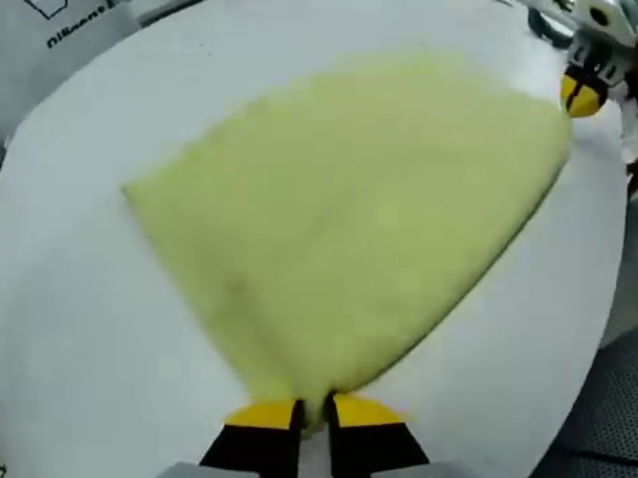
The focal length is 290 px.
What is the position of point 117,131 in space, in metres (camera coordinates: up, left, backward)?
(0.130, 0.226, -0.253)

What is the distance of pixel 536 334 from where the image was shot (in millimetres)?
123

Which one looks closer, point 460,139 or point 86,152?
point 460,139

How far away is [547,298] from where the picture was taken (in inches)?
5.22

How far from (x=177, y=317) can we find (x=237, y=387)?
52 mm

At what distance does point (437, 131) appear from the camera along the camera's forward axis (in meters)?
0.194

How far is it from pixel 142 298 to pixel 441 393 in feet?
0.570

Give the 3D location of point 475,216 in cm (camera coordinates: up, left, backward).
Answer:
(1.5, -9.3, -15.4)

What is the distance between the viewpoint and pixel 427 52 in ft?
0.937

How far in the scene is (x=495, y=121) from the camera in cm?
20.3

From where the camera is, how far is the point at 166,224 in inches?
6.47

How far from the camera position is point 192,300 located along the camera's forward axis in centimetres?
14.1

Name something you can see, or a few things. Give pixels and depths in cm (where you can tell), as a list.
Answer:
- white tabletop [67, 352]
- yellow garment [353, 216]: 15.6 cm

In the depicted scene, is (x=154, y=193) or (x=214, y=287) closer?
(x=214, y=287)

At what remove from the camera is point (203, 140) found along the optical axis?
0.208 m

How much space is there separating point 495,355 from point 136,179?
0.277 meters

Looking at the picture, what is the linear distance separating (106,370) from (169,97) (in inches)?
11.28

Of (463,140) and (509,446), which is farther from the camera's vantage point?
(463,140)
